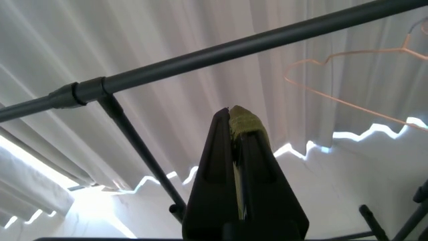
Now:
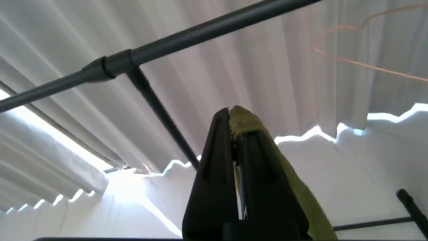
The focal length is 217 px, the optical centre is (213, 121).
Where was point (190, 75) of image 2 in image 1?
[166, 92]
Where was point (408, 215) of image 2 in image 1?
[370, 230]
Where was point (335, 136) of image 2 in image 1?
[304, 154]
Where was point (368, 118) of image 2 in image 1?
[334, 136]
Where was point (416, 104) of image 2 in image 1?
[373, 124]
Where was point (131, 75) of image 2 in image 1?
[103, 103]
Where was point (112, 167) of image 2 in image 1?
[77, 185]
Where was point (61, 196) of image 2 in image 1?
[15, 218]
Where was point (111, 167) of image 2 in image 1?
[77, 185]
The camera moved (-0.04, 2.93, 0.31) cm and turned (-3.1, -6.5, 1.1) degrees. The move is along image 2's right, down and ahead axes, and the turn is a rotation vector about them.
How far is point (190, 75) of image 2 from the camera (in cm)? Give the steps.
Match in image 1: (166, 92)
Lens distortion: small
With the camera's turn undone = (166, 92) rotated by (3.1, 6.5, -1.1) degrees = (190, 81)
Disparity in y = 81 − 75 = 6 px, too small to triangulate
Estimated depth ≈ 110.1 cm
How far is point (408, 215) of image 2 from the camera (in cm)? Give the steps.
Match in image 1: (370, 230)
Lens distortion: small
With the camera's turn undone = (370, 230) rotated by (3.1, 6.5, -1.1) degrees = (408, 222)
Disparity in y = 222 − 215 = 7 px, too small to triangulate
Estimated depth ≈ 97.0 cm
